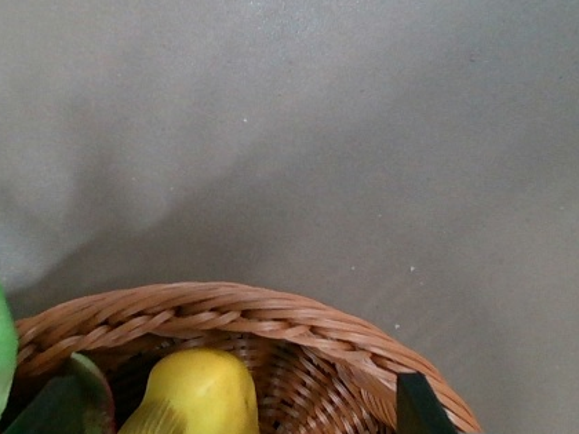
How far from the camera would you say the point at (308, 84) is?
=> About 23.3 cm
How far from the camera would you say the point at (141, 80) is?
=> About 22.3 cm
How far from the camera would you say the point at (353, 243) is?
=> About 25.0 cm
How far from the camera would you say the point at (390, 119) is?
=> About 24.1 cm
How far from the camera would you say the point at (113, 32) is?
=> About 21.8 cm
